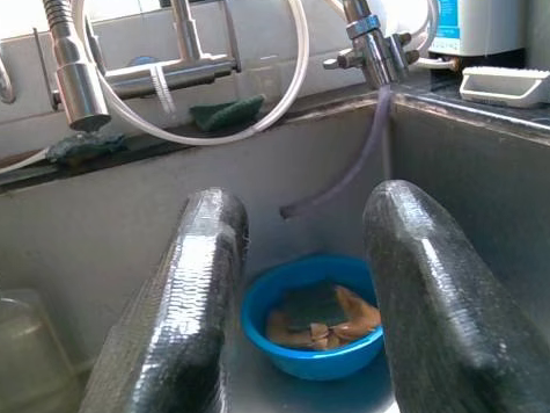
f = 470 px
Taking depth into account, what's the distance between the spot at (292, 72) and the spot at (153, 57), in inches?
Approx. 5.9 inches.
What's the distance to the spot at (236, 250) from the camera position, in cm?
Approx. 7.7 centimetres.
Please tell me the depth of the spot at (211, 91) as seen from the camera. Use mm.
Approx. 485 millimetres.
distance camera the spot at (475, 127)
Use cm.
Approx. 36.8 centimetres.
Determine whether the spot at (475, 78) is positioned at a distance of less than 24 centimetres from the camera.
No.
